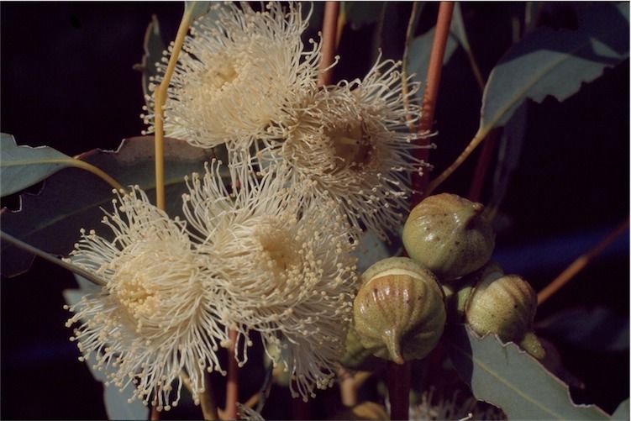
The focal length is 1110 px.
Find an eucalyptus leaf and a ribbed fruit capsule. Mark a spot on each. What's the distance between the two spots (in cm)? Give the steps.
Eucalyptus leaf: at (512, 378), depth ≈ 19.8 cm
Ribbed fruit capsule: at (399, 310), depth ≈ 19.1 cm
Offset in the image plane ≈ 2.4 cm
Depth offset = 19.8 - 19.1 = 0.7 cm
Distance = √(offset in the image plane² + depth offset²) = √(2.4² + 0.7²) = 2.5 cm
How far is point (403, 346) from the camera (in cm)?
19.4
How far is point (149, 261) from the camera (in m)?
0.20
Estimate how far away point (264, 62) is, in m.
0.22
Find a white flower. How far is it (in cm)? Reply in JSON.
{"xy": [280, 268], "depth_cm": 20.3}
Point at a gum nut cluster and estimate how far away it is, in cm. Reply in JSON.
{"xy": [471, 269], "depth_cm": 20.1}
